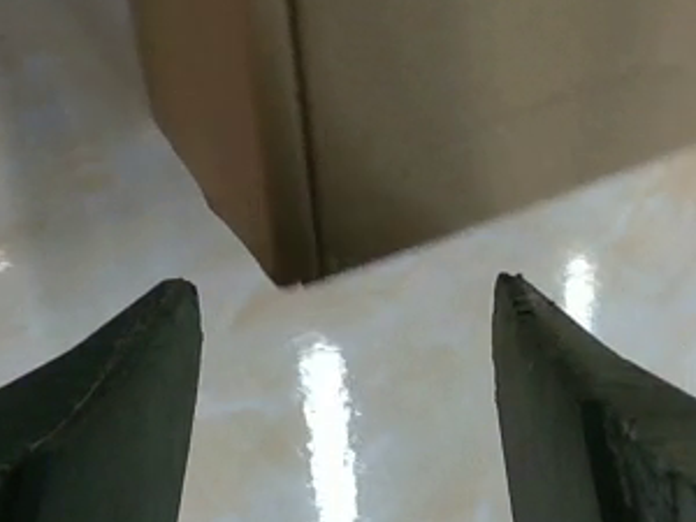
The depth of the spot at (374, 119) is 109 mm.
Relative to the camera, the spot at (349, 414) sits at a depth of 216 mm.
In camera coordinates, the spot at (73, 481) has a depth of 83 mm.
